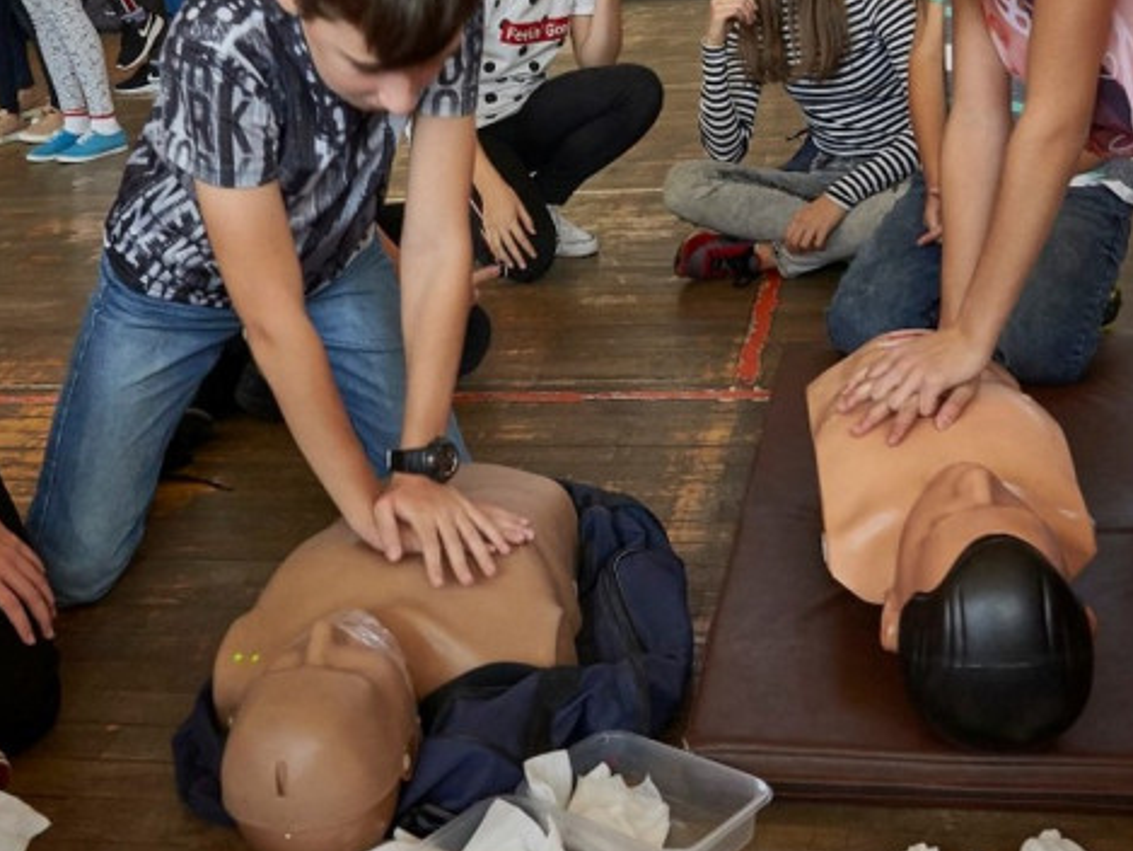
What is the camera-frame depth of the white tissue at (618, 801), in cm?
160.8
